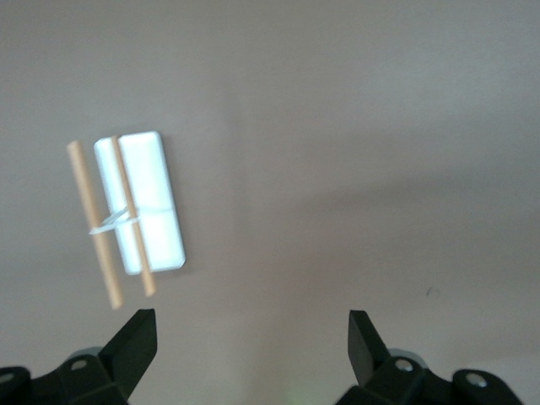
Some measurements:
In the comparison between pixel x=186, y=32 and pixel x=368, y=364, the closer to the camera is pixel x=368, y=364.
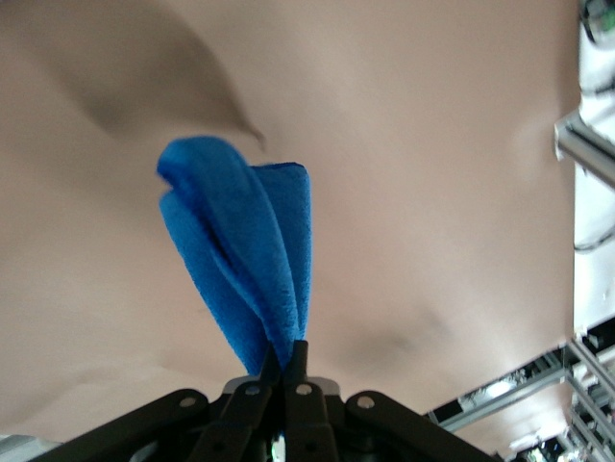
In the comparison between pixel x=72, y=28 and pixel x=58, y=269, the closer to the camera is pixel x=72, y=28.
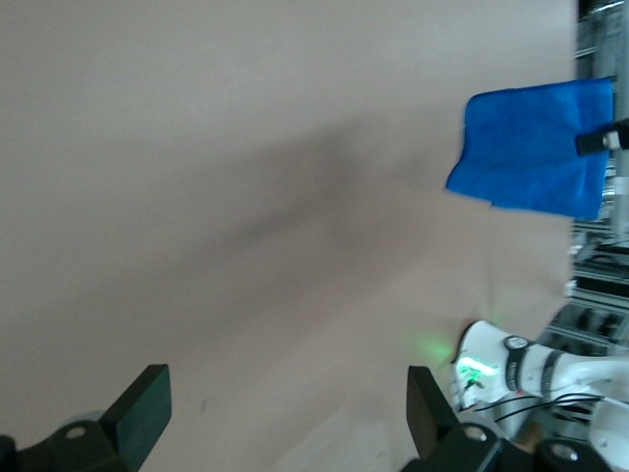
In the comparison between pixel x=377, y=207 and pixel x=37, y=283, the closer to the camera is pixel x=37, y=283.
